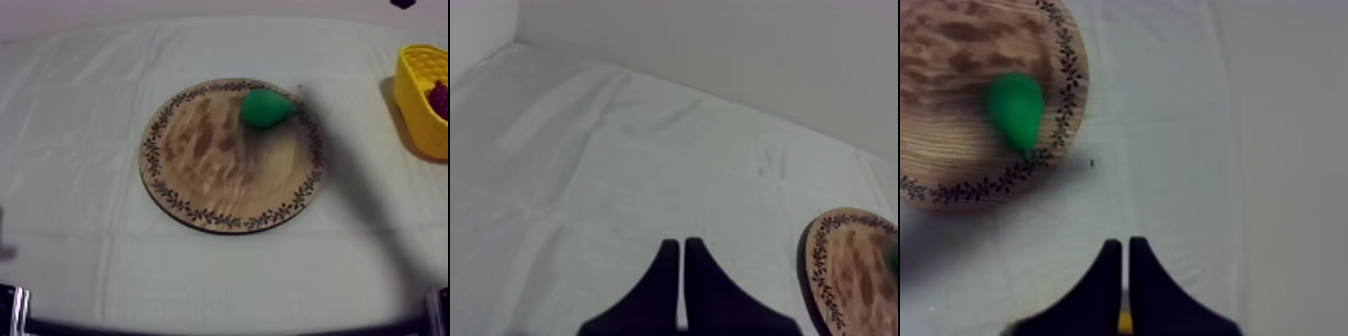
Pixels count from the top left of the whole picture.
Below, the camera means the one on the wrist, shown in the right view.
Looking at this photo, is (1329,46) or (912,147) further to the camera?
(1329,46)

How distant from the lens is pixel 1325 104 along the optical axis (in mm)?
393

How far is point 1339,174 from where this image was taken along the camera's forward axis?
0.390 metres

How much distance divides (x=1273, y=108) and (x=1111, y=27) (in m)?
0.251

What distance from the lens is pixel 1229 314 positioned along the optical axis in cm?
52.9

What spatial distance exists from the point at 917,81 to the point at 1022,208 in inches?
7.42

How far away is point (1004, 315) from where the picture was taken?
0.375 m

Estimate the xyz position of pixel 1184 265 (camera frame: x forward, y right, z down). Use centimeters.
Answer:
(48.5, 8.7, 14.0)

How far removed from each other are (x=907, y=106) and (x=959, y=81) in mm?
67

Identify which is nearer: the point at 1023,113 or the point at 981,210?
the point at 1023,113

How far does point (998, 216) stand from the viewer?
372 mm

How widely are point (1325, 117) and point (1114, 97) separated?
10.87 inches

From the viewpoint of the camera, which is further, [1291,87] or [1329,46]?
[1291,87]

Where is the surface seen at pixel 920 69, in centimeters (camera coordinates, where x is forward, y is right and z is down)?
(32.5, -22.6, -10.8)

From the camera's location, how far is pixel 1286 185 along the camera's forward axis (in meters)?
0.458

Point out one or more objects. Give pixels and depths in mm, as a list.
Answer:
- pear (1017, 107): 328 mm
- board (929, 107): 332 mm

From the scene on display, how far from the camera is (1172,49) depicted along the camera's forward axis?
1.522ft

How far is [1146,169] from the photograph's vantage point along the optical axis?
0.451 meters
